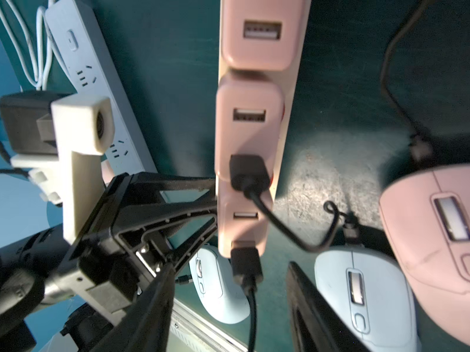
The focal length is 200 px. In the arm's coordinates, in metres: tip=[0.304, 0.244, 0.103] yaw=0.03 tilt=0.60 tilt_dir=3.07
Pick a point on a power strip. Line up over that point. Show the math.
Power strip: pixel (70, 17)
Going straight down, the gripper lands at: (244, 267)
Error right in the picture ≈ -0.249 m
Error up in the picture ≈ 0.138 m
Picture right, in the arm's axes = (cos(yaw), sin(yaw)) = (cos(0.03), sin(0.03)) = (1.000, 0.030)
Picture up, in the arm's axes = (-sin(yaw), cos(yaw)) = (-0.030, 1.000)
Move = error right × picture right + error up × picture up = -0.249 × (1.000, 0.030) + 0.138 × (-0.030, 1.000) = (-0.253, 0.131) m
Goal = tip + move = (0.304, 0.244) + (-0.253, 0.131) = (0.051, 0.375) m
Distance to move = √((-0.253)² + 0.131²) = 0.285 m
Lined up to begin with (within 0.02 m)? 0.285 ≥ 0.02, so no
